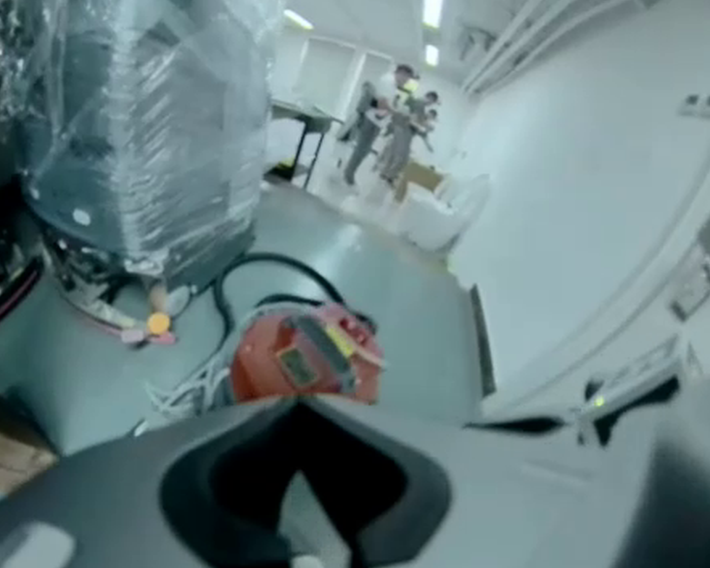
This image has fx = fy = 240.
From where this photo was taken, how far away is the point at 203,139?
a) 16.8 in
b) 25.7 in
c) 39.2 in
a

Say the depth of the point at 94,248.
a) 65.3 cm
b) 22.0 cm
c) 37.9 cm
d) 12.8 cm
c

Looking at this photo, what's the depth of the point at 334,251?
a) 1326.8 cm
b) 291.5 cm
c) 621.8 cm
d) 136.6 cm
d

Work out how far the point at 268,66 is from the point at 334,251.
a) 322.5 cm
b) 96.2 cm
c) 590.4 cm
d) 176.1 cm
b

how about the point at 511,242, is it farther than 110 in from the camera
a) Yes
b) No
b

